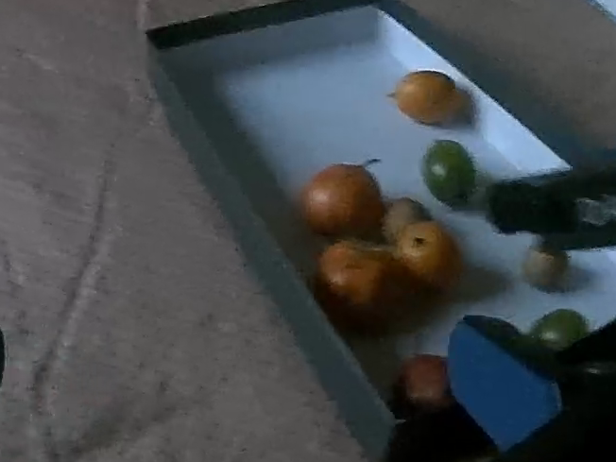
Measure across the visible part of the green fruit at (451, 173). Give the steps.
True size ≈ 3.3 cm
Edges: (427, 150), (472, 194)
Size in pixels = sqrt((472 - 427)^2 + (194 - 150)^2) = 63 px
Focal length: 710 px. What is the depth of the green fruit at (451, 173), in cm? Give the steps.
Depth = focal length * true size / size in pixels = 710 * 3.3 / 63 = 37.2 cm
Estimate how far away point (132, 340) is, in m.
0.302
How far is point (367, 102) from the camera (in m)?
0.437
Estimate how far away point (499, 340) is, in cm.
12.3
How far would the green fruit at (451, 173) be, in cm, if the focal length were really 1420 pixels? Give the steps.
Depth = focal length * true size / size in pixels = 1420 * 3.3 / 63 = 74.4 cm
